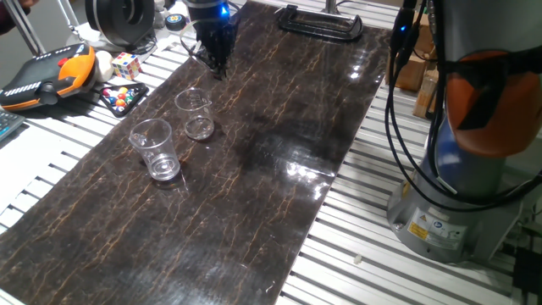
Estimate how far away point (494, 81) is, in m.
0.463
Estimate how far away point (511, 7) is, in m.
0.432
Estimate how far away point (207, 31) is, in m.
0.738
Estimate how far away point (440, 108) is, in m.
0.533
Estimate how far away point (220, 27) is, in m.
0.728
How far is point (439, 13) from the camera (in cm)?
49.9
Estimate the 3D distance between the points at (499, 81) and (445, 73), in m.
0.066
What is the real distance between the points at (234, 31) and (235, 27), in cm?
0.9
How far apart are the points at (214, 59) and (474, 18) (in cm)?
48.7
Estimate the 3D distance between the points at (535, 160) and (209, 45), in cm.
57.2
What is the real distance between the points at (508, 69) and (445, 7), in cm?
10.5
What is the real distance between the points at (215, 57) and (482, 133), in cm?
50.6
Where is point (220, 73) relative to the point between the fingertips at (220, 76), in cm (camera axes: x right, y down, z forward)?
0.3, -0.3, -2.2
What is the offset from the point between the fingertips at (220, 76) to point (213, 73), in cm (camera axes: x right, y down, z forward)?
-1.1, -0.2, -2.4
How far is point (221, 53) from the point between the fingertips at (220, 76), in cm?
5.1
